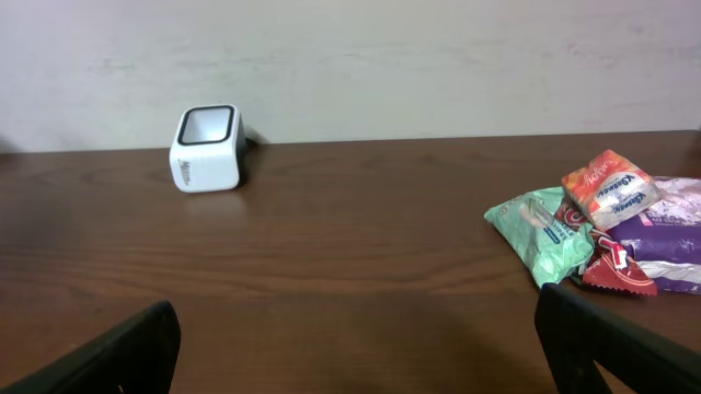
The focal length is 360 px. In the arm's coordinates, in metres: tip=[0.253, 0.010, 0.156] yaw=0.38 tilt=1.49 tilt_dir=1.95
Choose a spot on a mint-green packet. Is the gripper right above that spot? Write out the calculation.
Mint-green packet: pixel (553, 247)
Where the gripper would land: below the image
Error right in the image ~ 0.171 m
Error up in the image ~ 0.178 m
Image right, in the arm's axes = (cos(yaw), sin(yaw)) = (cos(0.38), sin(0.38)) = (0.929, 0.371)
Image up, in the arm's axes = (-sin(yaw), cos(yaw)) = (-0.371, 0.929)
Move = error right * image right + error up * image up = 0.171 * (0.929, 0.371) + 0.178 * (-0.371, 0.929) = (0.093, 0.229) m
Goal = tip + move = (0.253, 0.010) + (0.093, 0.229) = (0.346, 0.239) m
Length of the move = sqrt(0.093**2 + 0.229**2) = 0.247 m
Lined up (within 0.02 m)? 0.247 >= 0.02, so no
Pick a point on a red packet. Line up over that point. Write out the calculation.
Red packet: pixel (615, 273)
Where the gripper would land: below the image
Error right in the image ~ 0.206 m
Error up in the image ~ 0.148 m
Image right, in the arm's axes = (cos(yaw), sin(yaw)) = (cos(0.38), sin(0.38)) = (0.929, 0.371)
Image up, in the arm's axes = (-sin(yaw), cos(yaw)) = (-0.371, 0.929)
Move = error right * image right + error up * image up = 0.206 * (0.929, 0.371) + 0.148 * (-0.371, 0.929) = (0.136, 0.214) m
Goal = tip + move = (0.253, 0.010) + (0.136, 0.214) = (0.389, 0.224) m
Length of the move = sqrt(0.136**2 + 0.214**2) = 0.254 m
Lined up before the move (within 0.02 m)? 0.254 >= 0.02, so no
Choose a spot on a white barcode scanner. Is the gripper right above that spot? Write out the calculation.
White barcode scanner: pixel (208, 149)
Where the gripper would land: below the image
Error right in the image ~ -0.188 m
Error up in the image ~ 0.369 m
Image right, in the arm's axes = (cos(yaw), sin(yaw)) = (cos(0.38), sin(0.38)) = (0.929, 0.371)
Image up, in the arm's axes = (-sin(yaw), cos(yaw)) = (-0.371, 0.929)
Move = error right * image right + error up * image up = -0.188 * (0.929, 0.371) + 0.369 * (-0.371, 0.929) = (-0.312, 0.273) m
Goal = tip + move = (0.253, 0.010) + (-0.312, 0.273) = (-0.059, 0.283) m
Length of the move = sqrt((-0.312)**2 + 0.273**2) = 0.415 m
Lined up (within 0.02 m)? 0.415 >= 0.02, so no
